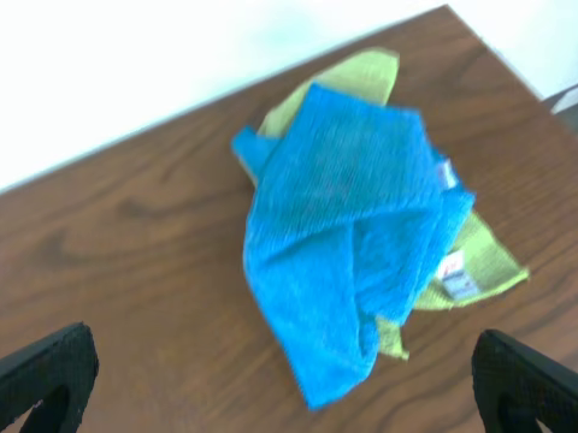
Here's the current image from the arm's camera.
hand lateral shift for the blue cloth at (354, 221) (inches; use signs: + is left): -2.0
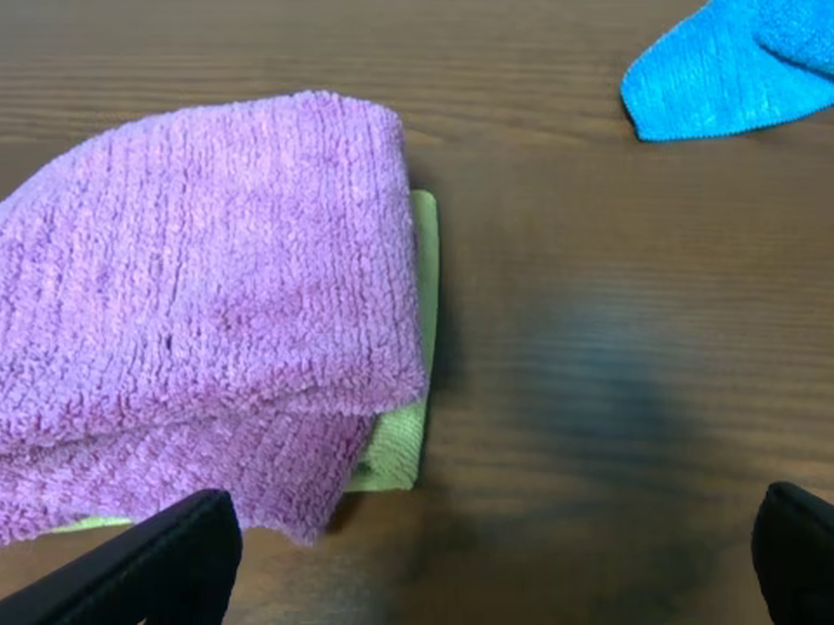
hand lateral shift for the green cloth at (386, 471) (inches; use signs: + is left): 1.3
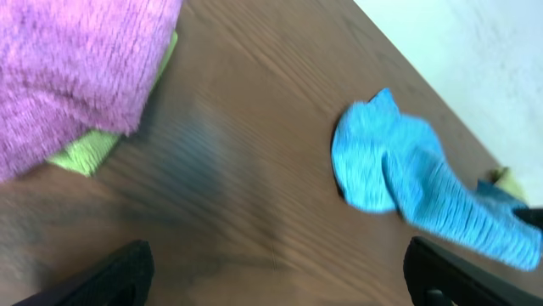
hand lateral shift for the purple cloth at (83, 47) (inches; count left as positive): 3.3
